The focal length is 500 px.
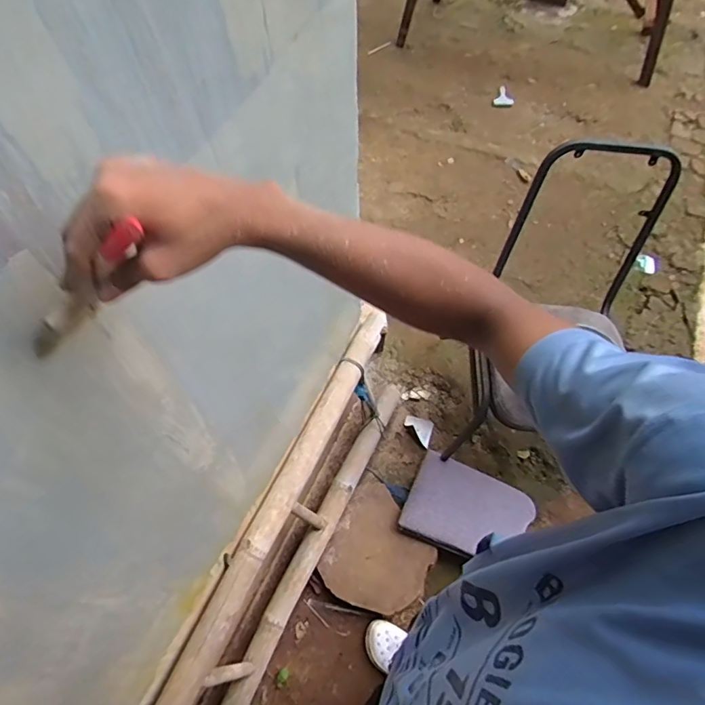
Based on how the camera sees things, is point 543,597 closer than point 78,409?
Yes

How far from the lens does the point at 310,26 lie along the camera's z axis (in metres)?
0.624

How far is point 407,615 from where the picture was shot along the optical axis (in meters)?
1.401

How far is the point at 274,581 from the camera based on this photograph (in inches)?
58.78

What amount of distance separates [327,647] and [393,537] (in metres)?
0.353

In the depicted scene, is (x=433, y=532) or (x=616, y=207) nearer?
(x=433, y=532)

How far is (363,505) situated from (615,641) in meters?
1.343

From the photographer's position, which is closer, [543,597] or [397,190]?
[543,597]

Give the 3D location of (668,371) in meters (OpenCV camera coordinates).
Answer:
(0.193, 0.012, 0.302)

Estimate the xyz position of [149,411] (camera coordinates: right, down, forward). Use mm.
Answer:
(-249, 72, 608)

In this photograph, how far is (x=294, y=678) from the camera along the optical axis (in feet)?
4.500

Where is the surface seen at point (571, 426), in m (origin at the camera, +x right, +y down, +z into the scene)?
(0.146, 0.049, 0.332)

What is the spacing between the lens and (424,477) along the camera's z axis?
5.298 ft

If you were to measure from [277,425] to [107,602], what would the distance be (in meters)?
0.491

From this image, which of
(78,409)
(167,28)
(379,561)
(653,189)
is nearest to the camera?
(167,28)

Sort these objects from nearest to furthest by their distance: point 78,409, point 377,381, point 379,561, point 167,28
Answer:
point 167,28 → point 78,409 → point 379,561 → point 377,381

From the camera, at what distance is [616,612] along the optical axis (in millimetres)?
251

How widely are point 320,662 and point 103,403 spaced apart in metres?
1.204

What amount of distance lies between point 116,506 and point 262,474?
49.5 cm

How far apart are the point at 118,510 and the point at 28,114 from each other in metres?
0.476

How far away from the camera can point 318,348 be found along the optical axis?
124.5cm

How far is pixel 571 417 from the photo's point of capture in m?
0.331

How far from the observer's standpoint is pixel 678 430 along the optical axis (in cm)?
25.4
